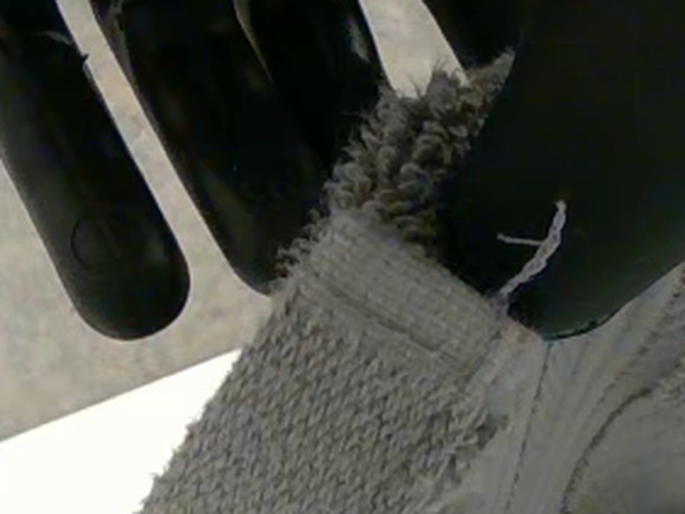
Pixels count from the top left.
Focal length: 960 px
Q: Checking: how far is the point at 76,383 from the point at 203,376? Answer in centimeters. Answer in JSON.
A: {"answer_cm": 9.1}
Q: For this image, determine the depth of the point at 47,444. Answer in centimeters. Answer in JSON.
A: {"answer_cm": 63.2}
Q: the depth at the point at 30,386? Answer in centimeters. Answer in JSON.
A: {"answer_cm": 66.3}
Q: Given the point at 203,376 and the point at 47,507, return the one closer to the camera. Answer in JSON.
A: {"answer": "point at 47,507"}
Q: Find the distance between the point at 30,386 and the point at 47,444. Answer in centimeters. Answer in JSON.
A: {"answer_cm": 5.1}
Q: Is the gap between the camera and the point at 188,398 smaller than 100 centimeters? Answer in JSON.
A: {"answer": true}
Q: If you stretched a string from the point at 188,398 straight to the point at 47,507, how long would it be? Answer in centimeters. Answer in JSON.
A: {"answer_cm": 11.6}
